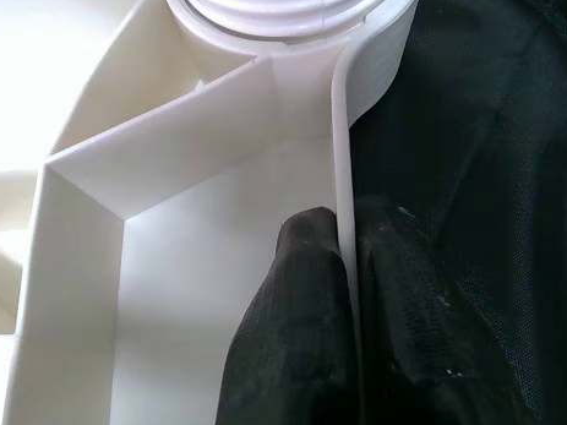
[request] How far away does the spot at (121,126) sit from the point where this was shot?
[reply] 0.117 m
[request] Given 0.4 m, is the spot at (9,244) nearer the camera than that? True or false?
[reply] true
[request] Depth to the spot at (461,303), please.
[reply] 0.063 m
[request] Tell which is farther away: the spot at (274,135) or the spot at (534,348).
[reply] the spot at (274,135)
